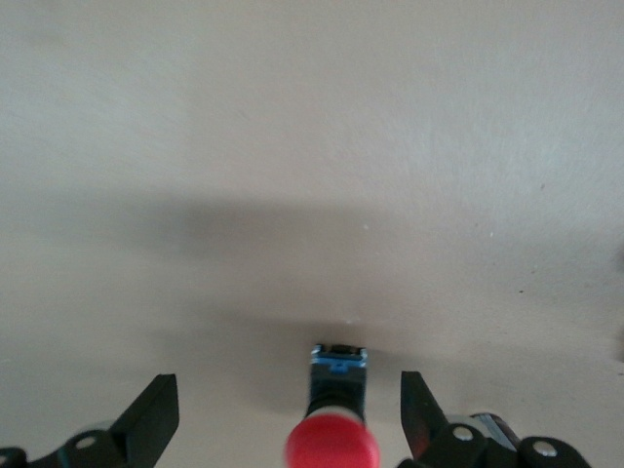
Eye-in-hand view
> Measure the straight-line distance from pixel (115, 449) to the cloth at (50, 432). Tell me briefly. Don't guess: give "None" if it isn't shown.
None
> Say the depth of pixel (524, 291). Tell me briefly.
That's 20.5 cm.
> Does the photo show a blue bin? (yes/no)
no
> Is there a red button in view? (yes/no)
yes
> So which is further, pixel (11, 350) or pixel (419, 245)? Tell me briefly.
That's pixel (11, 350).
